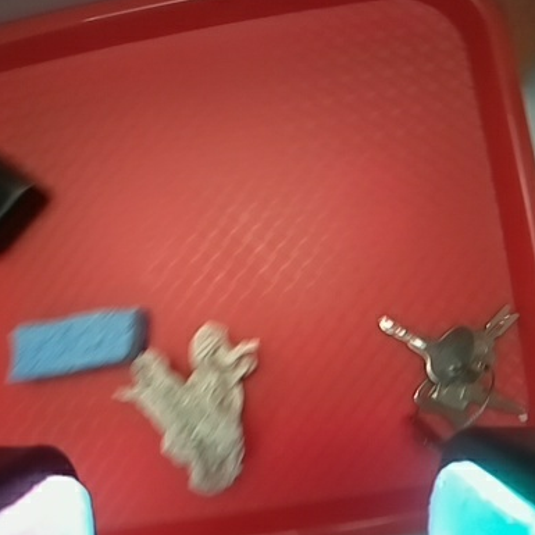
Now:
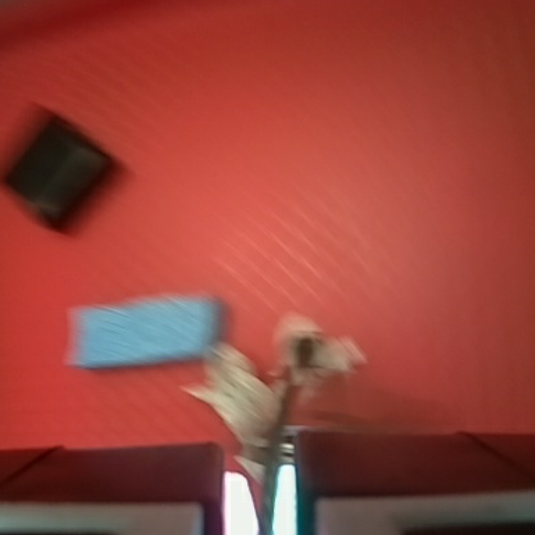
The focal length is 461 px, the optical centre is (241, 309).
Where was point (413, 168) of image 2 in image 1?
[307, 192]
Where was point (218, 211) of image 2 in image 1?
[140, 234]
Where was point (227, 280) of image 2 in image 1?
[149, 294]
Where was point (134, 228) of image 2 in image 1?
[63, 250]
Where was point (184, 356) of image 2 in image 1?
[112, 365]
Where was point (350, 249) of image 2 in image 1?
[256, 264]
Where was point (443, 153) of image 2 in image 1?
[332, 179]
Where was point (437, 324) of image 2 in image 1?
[331, 325]
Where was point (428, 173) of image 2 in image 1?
[320, 196]
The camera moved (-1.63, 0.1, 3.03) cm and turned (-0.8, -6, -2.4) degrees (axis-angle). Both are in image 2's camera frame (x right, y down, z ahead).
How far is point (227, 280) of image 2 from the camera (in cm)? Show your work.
In image 1: (149, 294)
Lens distortion: small
With the camera's turn undone = (149, 294) rotated by (0.8, 6, 2.4) degrees = (199, 285)
Disparity in x = 199 - 227 = -28 px
Pixels from centre = 199 - 241 = -42 px
Depth = (focal length × move right - pixels from centre × move ahead) / disparity = (461 × (-1.63) - (-42) × 3.03) / (-28) = (-751.43 - (-127.26)) / (-28) = -624.17 / (-28) = 22.3 cm
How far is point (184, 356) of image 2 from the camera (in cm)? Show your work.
In image 1: (112, 365)
Lens distortion: small
With the camera's turn undone = (112, 365) rotated by (0.8, 6, 2.4) degrees = (161, 353)
Disparity in x = 161 - 184 = -23 px
Pixels from centre = 161 - 241 = -80 px
Depth = (focal length × move right - pixels from centre × move ahead) / disparity = (461 × (-1.63) - (-80) × 3.03) / (-23) = (-751.43 - (-242.4)) / (-23) = -509.03 / (-23) = 22.1 cm
